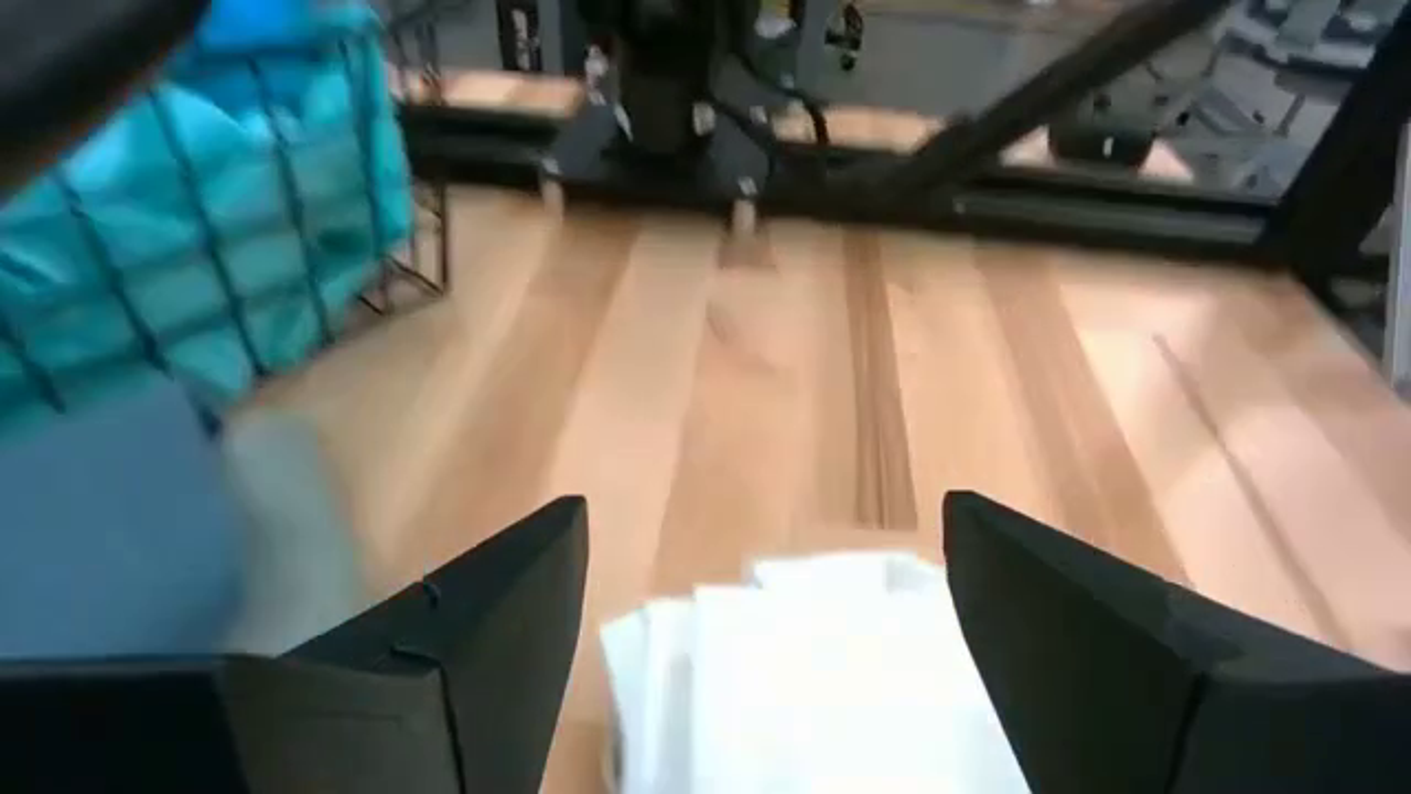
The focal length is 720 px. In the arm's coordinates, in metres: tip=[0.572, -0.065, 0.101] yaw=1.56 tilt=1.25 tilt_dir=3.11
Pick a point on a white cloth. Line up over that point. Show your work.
White cloth: at (796, 660)
Going straight down, the gripper lands: below the picture
Offset right in the picture ≈ 0.019 m
Offset up in the picture ≈ 0.036 m
Picture right, in the arm's axes = (cos(yaw), sin(yaw)) = (cos(1.56), sin(1.56)) = (0.011, 1.000)
Picture up, in the arm's axes = (-sin(yaw), cos(yaw)) = (-1.000, 0.011)
Move = offset right * picture right + offset up * picture up = 0.019 * (0.011, 1.000) + 0.036 * (-1.000, 0.011) = (-0.036, 0.019) m
New position = tip + move = (0.572, -0.065) + (-0.036, 0.019) = (0.536, -0.046) m
Length of the move = sqrt((-0.036)^2 + 0.019^2) = 0.041 m
Lined up to begin with (within 0.02 m)? 0.041 >= 0.02, so no
